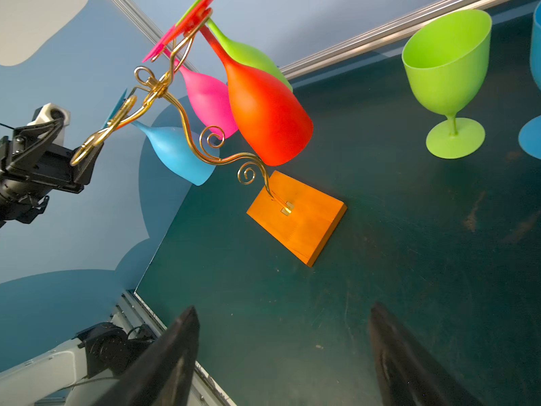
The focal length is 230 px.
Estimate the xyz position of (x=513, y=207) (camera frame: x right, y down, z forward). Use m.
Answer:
(0.296, 0.006, 0.266)

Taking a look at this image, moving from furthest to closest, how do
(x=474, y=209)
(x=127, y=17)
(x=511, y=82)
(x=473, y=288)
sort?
(x=127, y=17), (x=511, y=82), (x=474, y=209), (x=473, y=288)

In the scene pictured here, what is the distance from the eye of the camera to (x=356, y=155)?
444 millimetres

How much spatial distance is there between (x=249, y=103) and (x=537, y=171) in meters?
0.358

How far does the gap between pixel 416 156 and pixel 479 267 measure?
0.177 meters

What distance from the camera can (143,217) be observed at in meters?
0.802

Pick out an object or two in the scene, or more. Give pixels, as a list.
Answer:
- blue wine glass [177, 154]
- green glass [448, 70]

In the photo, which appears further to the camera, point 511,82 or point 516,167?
point 511,82

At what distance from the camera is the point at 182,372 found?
0.088 metres

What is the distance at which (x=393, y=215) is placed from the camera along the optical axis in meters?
0.352

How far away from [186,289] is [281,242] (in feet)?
0.999

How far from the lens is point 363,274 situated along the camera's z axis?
34.3cm

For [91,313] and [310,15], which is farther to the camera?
[91,313]

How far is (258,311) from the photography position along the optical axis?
432mm

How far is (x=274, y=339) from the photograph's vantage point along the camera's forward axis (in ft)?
1.273

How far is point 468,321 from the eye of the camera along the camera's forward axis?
253mm

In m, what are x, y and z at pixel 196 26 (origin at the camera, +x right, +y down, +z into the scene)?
(-0.063, -0.140, 0.186)

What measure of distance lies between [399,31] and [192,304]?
70.9cm
